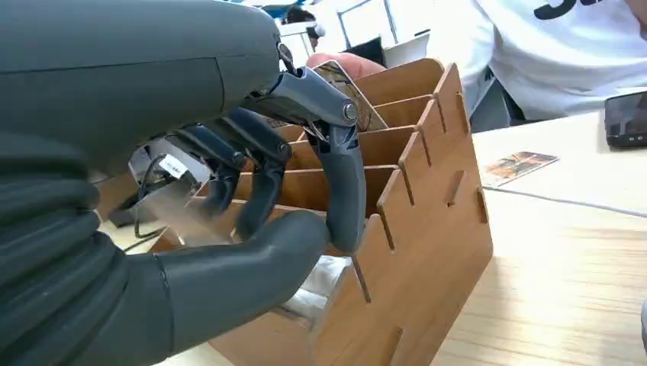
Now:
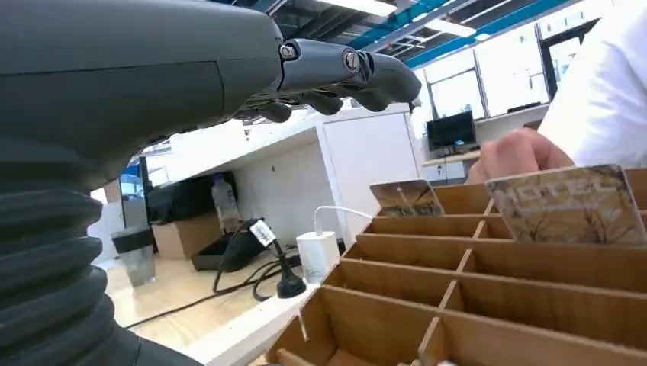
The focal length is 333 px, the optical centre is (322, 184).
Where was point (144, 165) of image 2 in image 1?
hidden
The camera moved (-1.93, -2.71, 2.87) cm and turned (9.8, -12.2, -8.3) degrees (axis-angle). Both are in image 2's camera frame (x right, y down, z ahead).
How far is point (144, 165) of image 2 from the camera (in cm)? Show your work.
In image 1: hidden, so can't triangulate
Depth by eye ≈ 90.6 cm
